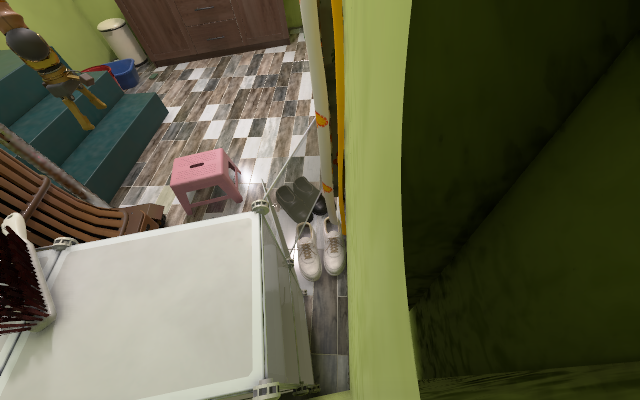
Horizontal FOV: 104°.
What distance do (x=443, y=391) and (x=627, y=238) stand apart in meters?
0.12

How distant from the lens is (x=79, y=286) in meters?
0.48

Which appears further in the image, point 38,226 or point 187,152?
point 187,152

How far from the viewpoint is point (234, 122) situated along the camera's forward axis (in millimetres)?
1882

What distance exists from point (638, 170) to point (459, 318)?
0.23 m

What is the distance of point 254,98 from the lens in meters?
2.05

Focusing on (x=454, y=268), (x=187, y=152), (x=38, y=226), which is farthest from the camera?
(x=187, y=152)

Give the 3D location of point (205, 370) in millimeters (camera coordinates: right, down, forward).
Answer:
(-174, 259, 383)

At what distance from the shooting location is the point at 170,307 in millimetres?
444

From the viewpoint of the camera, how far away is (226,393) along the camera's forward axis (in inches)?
14.30

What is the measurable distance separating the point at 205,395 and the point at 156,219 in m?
1.16

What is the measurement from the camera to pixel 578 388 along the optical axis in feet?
0.26

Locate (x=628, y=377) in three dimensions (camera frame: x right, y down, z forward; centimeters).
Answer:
(9.6, 5.5, 7.9)

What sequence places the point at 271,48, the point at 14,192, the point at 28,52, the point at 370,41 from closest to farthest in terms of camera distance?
the point at 370,41
the point at 28,52
the point at 14,192
the point at 271,48

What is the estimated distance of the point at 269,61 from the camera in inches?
95.12

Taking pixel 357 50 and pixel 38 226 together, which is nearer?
pixel 357 50

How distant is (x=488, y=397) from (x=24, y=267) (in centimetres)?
71.8

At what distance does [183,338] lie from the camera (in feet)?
1.35

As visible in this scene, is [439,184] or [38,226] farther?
[38,226]

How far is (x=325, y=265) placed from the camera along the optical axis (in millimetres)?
1129

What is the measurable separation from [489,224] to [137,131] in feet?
6.91

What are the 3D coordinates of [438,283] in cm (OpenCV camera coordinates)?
(16.1, 11.3, 34.2)

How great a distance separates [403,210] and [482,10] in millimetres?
146
